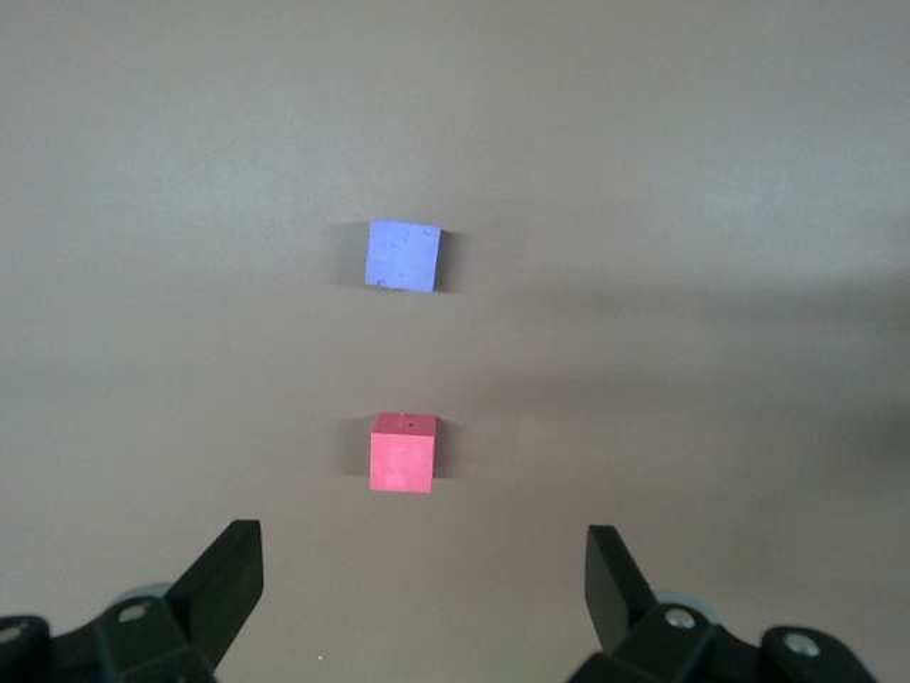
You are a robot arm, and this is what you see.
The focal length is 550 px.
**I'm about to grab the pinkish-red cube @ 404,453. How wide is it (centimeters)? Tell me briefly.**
The true width of the pinkish-red cube @ 404,453 is 6.1cm.

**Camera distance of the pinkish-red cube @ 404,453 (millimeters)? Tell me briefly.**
The camera sees the pinkish-red cube @ 404,453 at a depth of 529mm.

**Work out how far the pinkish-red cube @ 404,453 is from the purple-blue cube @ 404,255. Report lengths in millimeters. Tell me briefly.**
The straight-line distance between the pinkish-red cube @ 404,453 and the purple-blue cube @ 404,255 is 187mm.

